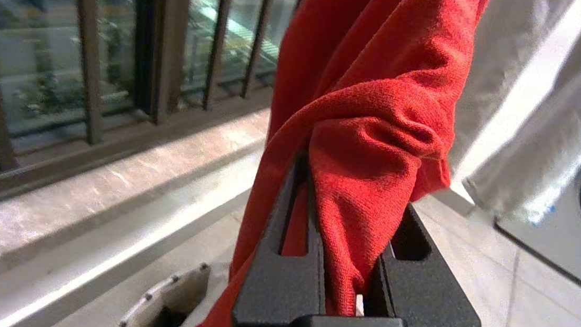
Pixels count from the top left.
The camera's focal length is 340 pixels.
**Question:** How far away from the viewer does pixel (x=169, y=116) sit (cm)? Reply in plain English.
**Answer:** Pixel (x=169, y=116) appears at a camera distance of 74.5 cm.

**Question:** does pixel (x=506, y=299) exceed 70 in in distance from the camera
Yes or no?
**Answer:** no

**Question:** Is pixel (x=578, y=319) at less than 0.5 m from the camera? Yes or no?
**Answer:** no

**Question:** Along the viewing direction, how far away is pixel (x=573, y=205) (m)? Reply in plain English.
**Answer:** The estimated depth of pixel (x=573, y=205) from the camera is 1.172 m.

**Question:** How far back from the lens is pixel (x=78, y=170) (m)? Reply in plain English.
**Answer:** From the lens, pixel (x=78, y=170) is about 0.617 m away.

